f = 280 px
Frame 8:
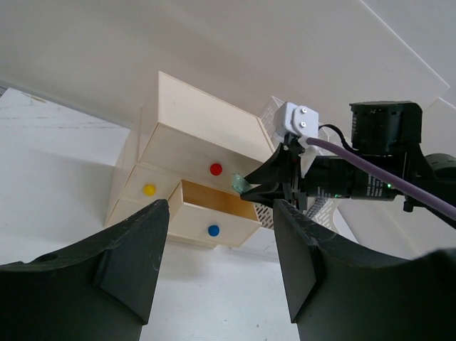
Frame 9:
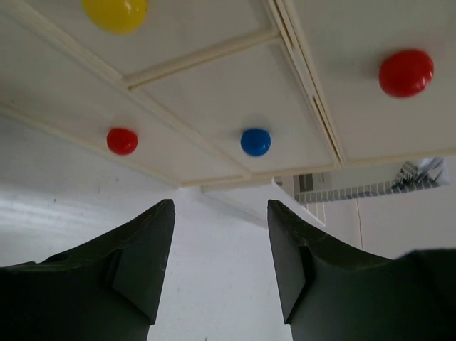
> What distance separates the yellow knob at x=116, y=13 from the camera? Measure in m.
about 0.082 m
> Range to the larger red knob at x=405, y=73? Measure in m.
about 0.108 m
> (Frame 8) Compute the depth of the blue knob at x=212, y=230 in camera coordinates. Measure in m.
about 0.451 m
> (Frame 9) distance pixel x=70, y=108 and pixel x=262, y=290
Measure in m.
about 0.405 m
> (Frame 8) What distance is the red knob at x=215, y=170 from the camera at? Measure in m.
about 0.433 m
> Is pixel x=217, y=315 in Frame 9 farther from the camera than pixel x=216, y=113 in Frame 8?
no
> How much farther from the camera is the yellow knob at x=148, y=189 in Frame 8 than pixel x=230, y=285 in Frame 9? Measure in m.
0.073 m
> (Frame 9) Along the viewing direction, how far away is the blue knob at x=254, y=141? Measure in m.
about 0.172 m
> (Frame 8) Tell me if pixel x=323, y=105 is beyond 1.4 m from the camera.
no
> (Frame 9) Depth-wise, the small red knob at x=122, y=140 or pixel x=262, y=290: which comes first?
the small red knob at x=122, y=140
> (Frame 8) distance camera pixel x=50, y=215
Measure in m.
about 0.448 m
